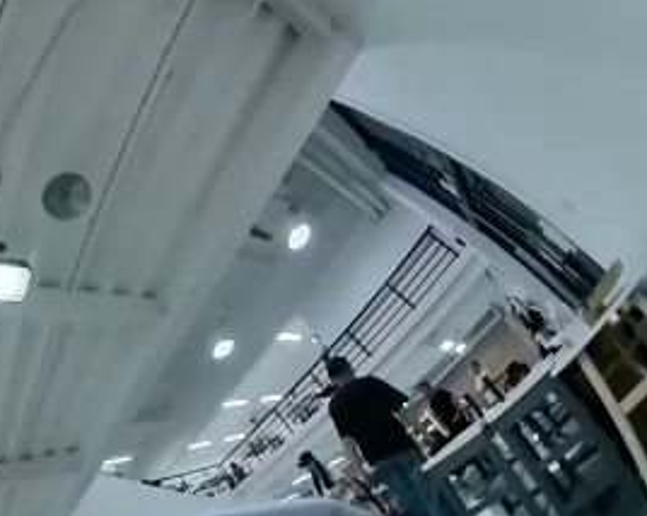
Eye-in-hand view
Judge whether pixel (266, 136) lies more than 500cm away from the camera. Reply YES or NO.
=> NO
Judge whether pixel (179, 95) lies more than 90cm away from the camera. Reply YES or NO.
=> YES
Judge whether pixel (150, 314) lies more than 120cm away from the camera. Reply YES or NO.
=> YES
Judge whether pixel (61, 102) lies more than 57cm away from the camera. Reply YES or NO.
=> YES
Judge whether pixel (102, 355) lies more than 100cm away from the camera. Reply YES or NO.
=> YES
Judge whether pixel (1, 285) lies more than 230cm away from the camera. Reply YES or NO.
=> NO
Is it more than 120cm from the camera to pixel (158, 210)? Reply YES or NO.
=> YES
